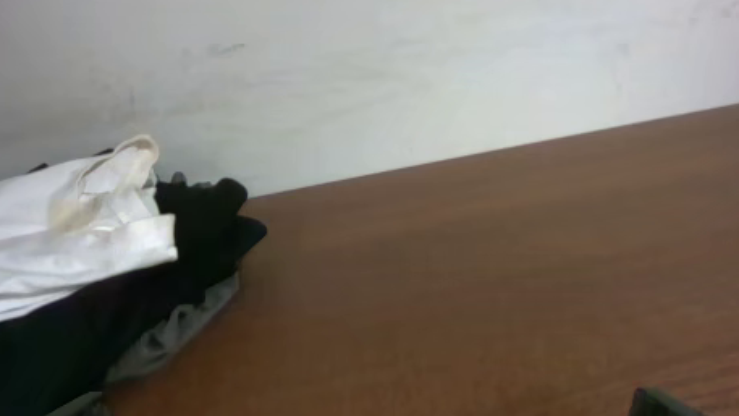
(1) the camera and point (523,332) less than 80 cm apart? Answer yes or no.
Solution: Yes
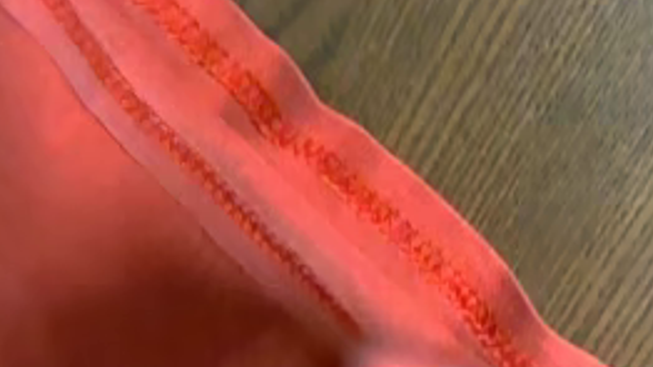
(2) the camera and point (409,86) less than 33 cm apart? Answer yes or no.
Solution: Yes
